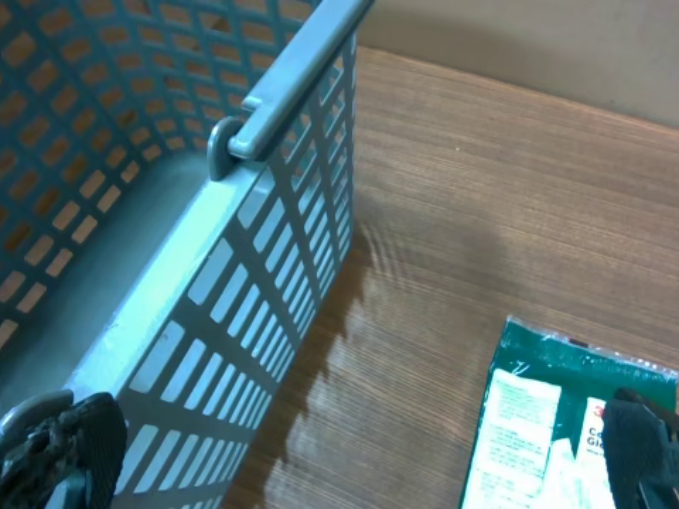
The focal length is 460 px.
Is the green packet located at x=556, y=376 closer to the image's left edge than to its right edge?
No.
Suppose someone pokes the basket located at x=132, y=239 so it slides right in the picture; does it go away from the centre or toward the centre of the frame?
Toward the centre.
